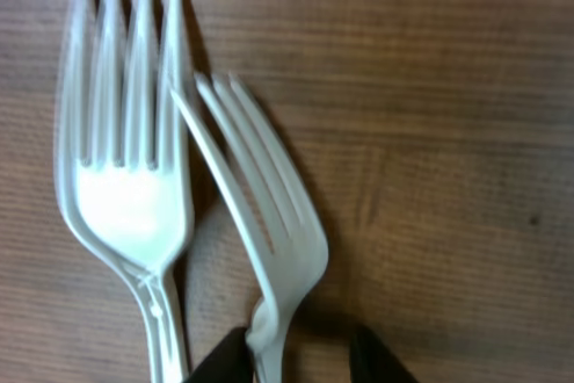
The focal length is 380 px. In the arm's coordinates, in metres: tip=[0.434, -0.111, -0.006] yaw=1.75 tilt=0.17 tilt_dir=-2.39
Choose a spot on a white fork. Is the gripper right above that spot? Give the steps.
White fork: at (121, 160)
Where the gripper would land: (303, 333)
Error right in the image ≈ -0.039 m
Error up in the image ≈ 0.046 m
Image right, in the arm's axes = (cos(yaw), sin(yaw)) = (cos(1.75), sin(1.75)) = (-0.178, 0.984)
Image up, in the arm's axes = (-sin(yaw), cos(yaw)) = (-0.984, -0.178)
Move = error right * image right + error up * image up = -0.039 * (-0.178, 0.984) + 0.046 * (-0.984, -0.178) = (-0.038, -0.047) m
Target = tip + move = (0.434, -0.111) + (-0.038, -0.047) = (0.396, -0.158) m
Length of the move = sqrt((-0.038)^2 + (-0.047)^2) = 0.060 m
Lined up (within 0.02 m)? 0.060 >= 0.02, so no
